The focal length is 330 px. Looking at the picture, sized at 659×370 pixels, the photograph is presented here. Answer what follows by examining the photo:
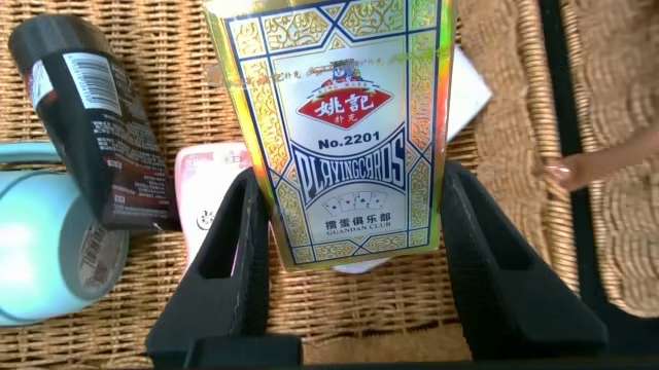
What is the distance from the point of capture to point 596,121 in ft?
0.737

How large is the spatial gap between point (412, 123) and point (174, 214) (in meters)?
0.156

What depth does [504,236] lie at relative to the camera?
0.091 meters

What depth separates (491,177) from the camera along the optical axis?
20.7 centimetres

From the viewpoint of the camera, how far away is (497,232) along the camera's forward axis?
9.2 cm

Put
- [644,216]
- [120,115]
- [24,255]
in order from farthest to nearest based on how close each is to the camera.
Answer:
1. [644,216]
2. [120,115]
3. [24,255]

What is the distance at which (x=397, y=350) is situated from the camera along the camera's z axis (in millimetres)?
194

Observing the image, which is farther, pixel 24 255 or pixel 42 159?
pixel 42 159

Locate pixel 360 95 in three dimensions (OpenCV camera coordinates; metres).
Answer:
(0.010, -0.024, 0.091)

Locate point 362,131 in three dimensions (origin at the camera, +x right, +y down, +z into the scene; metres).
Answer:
(0.012, -0.015, 0.097)

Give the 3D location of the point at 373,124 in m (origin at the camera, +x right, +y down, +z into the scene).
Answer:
(0.014, -0.017, 0.096)

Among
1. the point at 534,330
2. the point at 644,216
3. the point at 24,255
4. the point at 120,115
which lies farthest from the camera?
the point at 644,216

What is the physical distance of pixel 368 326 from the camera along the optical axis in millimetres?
213

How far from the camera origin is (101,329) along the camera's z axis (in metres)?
0.204

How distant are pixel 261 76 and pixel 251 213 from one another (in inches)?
1.53

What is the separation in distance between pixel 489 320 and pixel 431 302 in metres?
0.147

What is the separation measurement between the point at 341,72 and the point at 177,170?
135 millimetres

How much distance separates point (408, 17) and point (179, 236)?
190 millimetres

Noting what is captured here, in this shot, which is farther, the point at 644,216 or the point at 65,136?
the point at 644,216

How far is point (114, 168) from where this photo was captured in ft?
0.526

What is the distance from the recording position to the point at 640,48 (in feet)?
0.653

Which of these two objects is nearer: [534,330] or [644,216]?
[534,330]

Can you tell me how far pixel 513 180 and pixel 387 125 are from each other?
0.127 m
